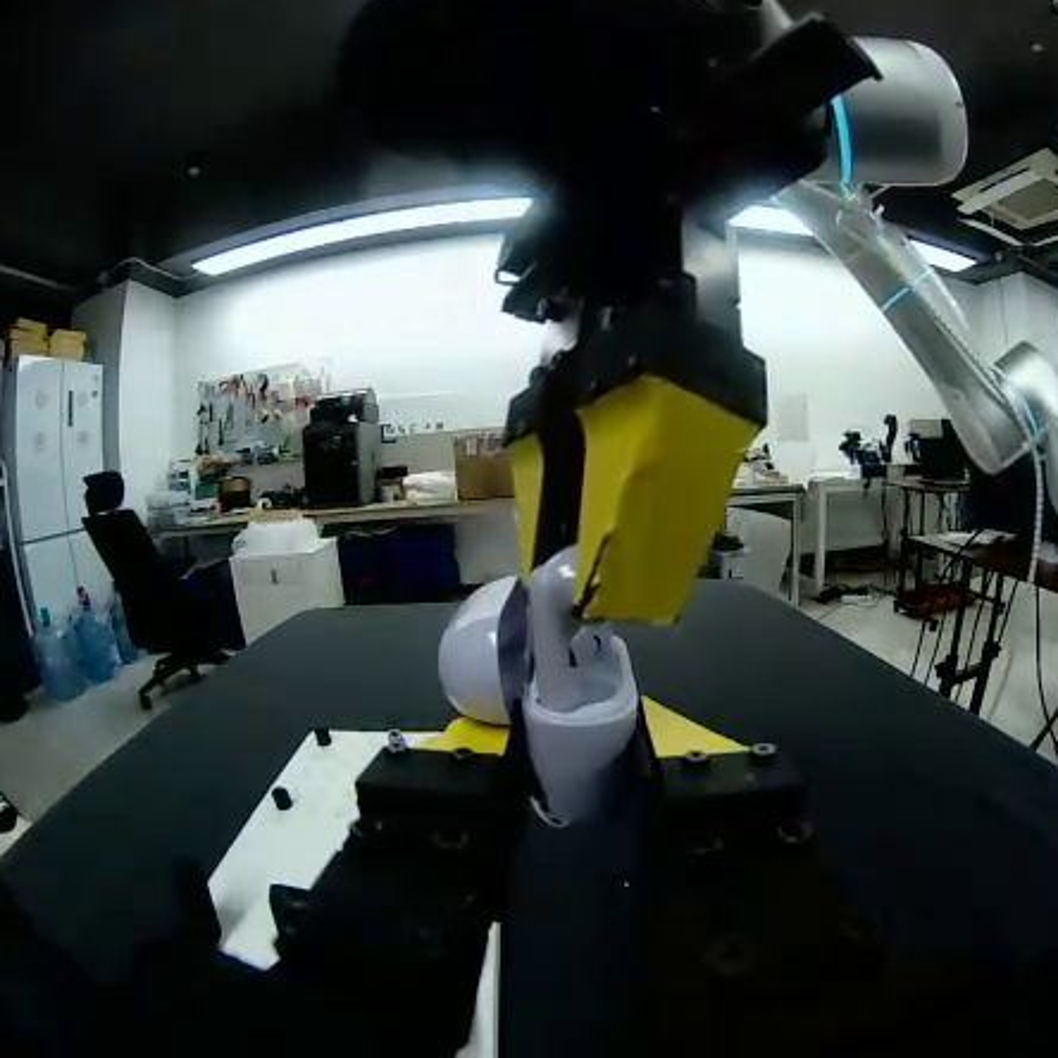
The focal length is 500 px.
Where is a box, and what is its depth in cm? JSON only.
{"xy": [482, 463], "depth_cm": 240.4}
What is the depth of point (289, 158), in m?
2.23
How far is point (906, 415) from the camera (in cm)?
323.9
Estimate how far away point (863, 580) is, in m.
3.11
